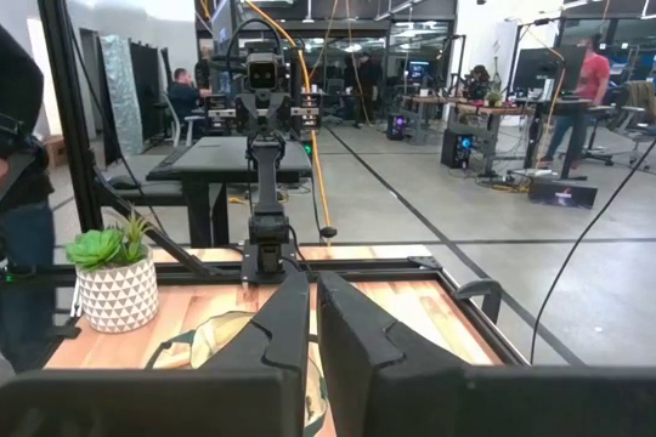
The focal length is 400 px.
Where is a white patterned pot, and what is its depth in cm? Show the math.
Position in the image: (118, 290)
Endpoints: (81, 305), (155, 287)
Span in the image = √((155 − 81)² + (305 − 287)²) = 76 px
Actual span ≈ 12.7 cm
Distance = focal length × actual span ÷ span in the image = 400 × 12.7 ÷ 76 = 66.8 cm
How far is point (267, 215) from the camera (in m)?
0.82
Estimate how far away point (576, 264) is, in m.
2.75
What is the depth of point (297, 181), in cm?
129.2
